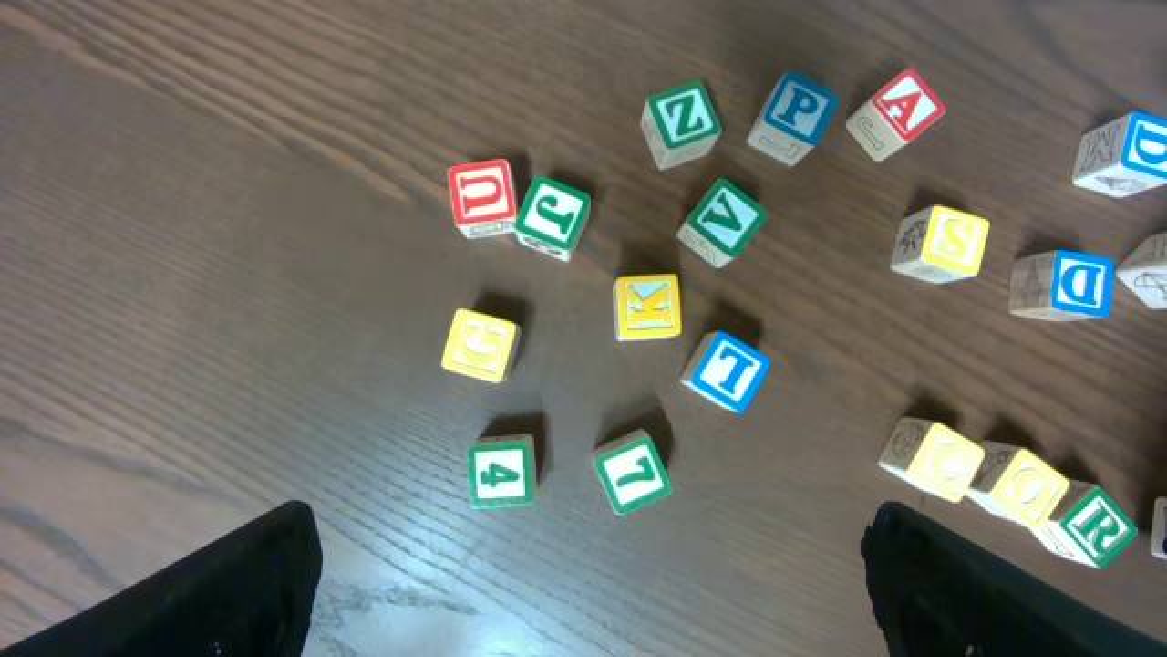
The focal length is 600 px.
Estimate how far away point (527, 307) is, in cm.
31.8
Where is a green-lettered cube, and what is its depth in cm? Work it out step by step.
Location: (726, 218)
Opposite edges: (699, 206), (746, 243)
Span in the image = √((746 − 699)² + (243 − 206)²) = 60 px
True span ≈ 3.0 cm
Depth = focal length × true span ÷ span in the image = 600 × 3.0 ÷ 60 = 30.0 cm
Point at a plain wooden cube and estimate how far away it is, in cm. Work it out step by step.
Location: (930, 457)
Opposite edges: (917, 486), (947, 427)
Span in the image = √((947 − 917)² + (486 − 427)²) = 66 px
True span ≈ 3.2 cm
Depth = focal length × true span ÷ span in the image = 600 × 3.2 ÷ 66 = 29.1 cm
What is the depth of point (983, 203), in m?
0.326
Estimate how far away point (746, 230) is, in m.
0.292
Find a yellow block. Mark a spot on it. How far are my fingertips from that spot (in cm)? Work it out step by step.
Where the fingertips would meet: at (581, 538), depth ≈ 9.5 cm
Yellow block: at (484, 336), depth ≈ 28.6 cm
Ahead = object depth − fingertip depth = 28.6 − 9.5 = 19.1 cm
Right of the fingertips ≈ -4.9 cm
Down from the fingertips ≈ -3.0 cm
Straight-line distance = √(ahead² + right² + down²) = √(19.1² + (-4.9)² + (-3.0)²) = 19.9 cm
